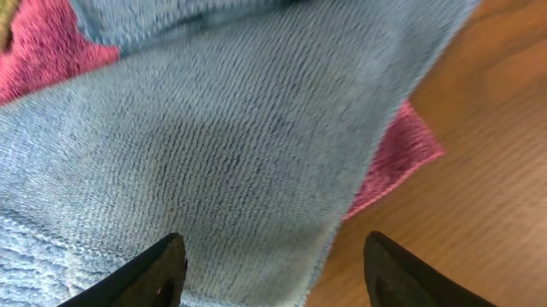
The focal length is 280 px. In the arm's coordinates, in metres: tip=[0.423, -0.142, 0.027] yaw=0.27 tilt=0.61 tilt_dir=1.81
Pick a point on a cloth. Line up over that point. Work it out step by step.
Cloth: pixel (206, 141)
Where the gripper would land: (270, 250)
Gap right in the picture ≈ -0.022 m
Gap up in the picture ≈ 0.038 m
Picture right, in the arm's axes = (cos(yaw), sin(yaw)) = (cos(0.27), sin(0.27)) = (0.964, 0.267)
Picture up, in the arm's axes = (-sin(yaw), cos(yaw)) = (-0.267, 0.964)
Move = gap right × picture right + gap up × picture up = -0.022 × (0.964, 0.267) + 0.038 × (-0.267, 0.964) = (-0.031, 0.031) m
New position = tip + move = (0.423, -0.142) + (-0.031, 0.031) = (0.392, -0.111) m
Distance to move = √((-0.031)² + 0.031²) = 0.044 m
Lined up already (within 0.02 m)? 0.044 ≥ 0.02, so no
